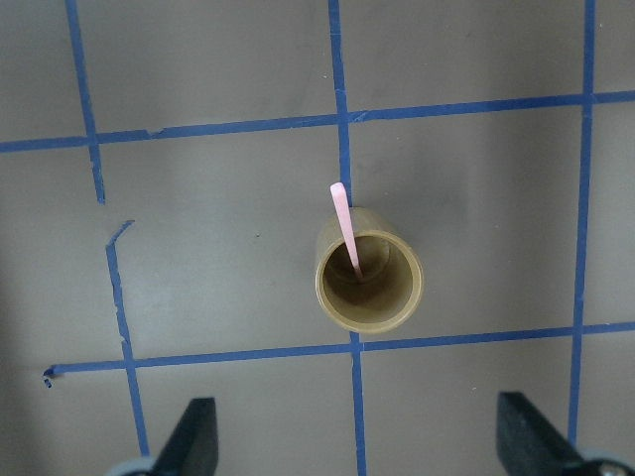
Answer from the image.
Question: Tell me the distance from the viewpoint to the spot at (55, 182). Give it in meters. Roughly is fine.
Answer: 0.46

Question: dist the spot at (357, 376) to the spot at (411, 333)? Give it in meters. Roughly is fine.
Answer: 0.08

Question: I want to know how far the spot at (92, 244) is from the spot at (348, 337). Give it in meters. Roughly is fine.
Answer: 0.28

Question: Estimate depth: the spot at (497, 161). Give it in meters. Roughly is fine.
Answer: 0.45

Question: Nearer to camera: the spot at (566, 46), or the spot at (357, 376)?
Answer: spot at (566, 46)

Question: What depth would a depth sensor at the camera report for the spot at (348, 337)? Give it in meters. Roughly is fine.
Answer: 0.49

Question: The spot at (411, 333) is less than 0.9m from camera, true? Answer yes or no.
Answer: Yes

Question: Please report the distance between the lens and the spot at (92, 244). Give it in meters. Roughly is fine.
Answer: 0.47

